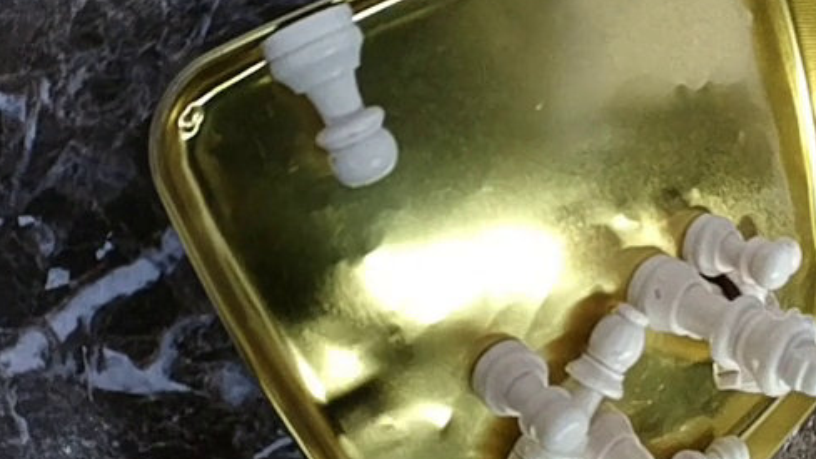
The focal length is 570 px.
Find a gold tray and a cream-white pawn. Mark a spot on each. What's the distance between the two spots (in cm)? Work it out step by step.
Gold tray: at (609, 69), depth ≈ 12.0 cm
Cream-white pawn: at (312, 55), depth ≈ 8.2 cm
Difference across the image ≈ 5.9 cm
Depth difference = 12.0 - 8.2 = 3.8 cm
Total distance = √(difference across the image² + depth difference²) = √(5.9² + 3.8²) = 7.0 cm
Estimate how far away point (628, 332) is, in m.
0.119
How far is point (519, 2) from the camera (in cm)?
11.0
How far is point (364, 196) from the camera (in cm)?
10.4
